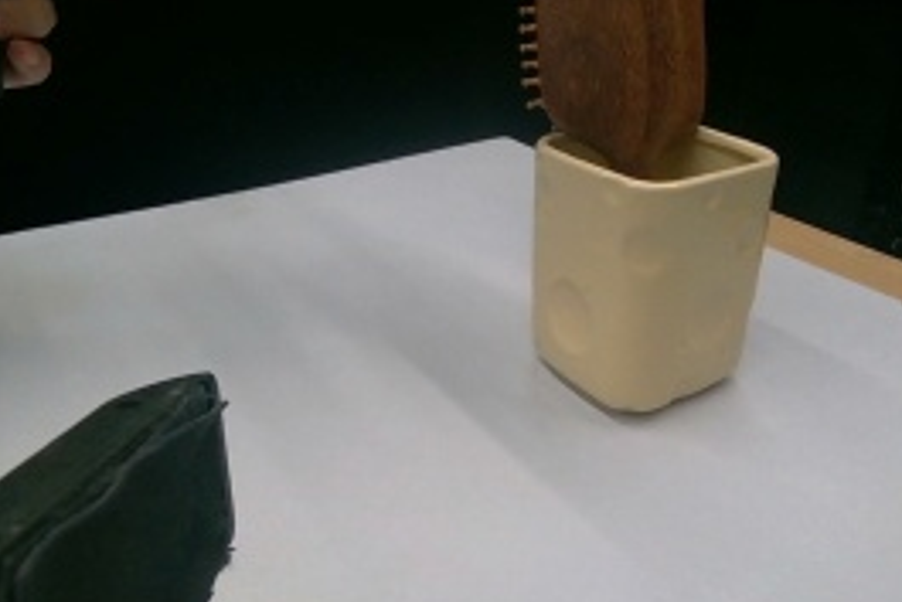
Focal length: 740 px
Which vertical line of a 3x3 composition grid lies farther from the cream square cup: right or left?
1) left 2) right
1)
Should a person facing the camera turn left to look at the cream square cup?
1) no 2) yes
2)
